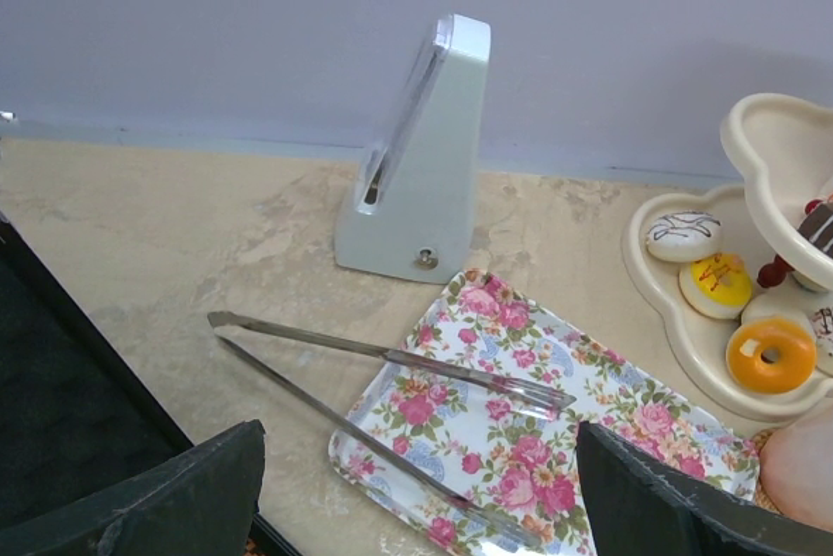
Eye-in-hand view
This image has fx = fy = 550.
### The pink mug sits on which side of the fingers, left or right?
right

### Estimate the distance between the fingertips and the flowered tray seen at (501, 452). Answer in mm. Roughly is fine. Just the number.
278

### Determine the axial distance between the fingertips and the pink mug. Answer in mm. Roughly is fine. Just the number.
109

